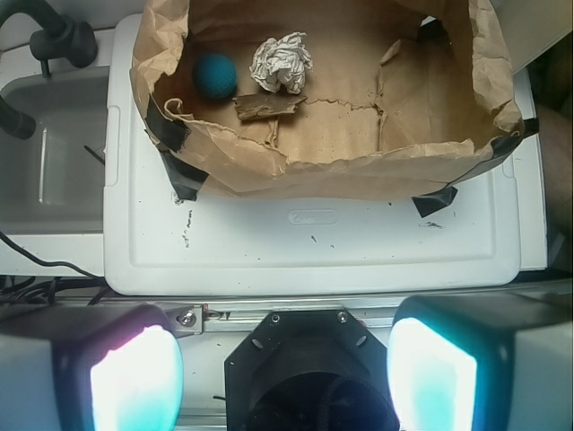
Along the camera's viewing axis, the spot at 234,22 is two hundred ninety-three millimetres out.
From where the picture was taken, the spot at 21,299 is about two hundred ninety-three millimetres away.
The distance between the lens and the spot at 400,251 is two hundred eighty-seven millimetres.
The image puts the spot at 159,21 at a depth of one hundred ninety millimetres.
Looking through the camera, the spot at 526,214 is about two hundred eighty-nine millimetres away.
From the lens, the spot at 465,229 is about two hundred eighty-nine millimetres away.
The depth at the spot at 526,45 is two hundred fifty-six millimetres.
